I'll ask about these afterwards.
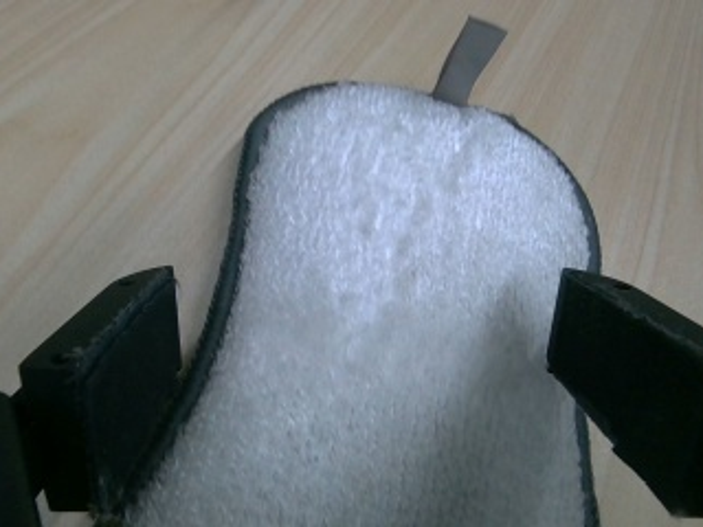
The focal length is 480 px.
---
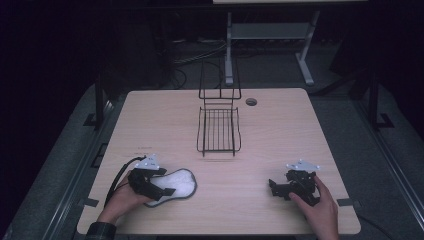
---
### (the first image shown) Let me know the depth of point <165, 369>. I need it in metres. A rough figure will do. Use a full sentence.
Relative to the camera, point <165, 369> sits at a depth of 0.08 m.

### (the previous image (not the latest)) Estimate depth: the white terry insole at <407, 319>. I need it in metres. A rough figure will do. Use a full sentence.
The depth at the white terry insole at <407, 319> is 0.10 m.

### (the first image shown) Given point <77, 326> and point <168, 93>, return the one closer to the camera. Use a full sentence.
The nearer to the camera, of point <77, 326> and point <168, 93>, is point <77, 326>.

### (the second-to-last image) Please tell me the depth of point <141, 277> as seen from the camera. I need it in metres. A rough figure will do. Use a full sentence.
The distance from the camera to point <141, 277> comes out to 0.08 m.

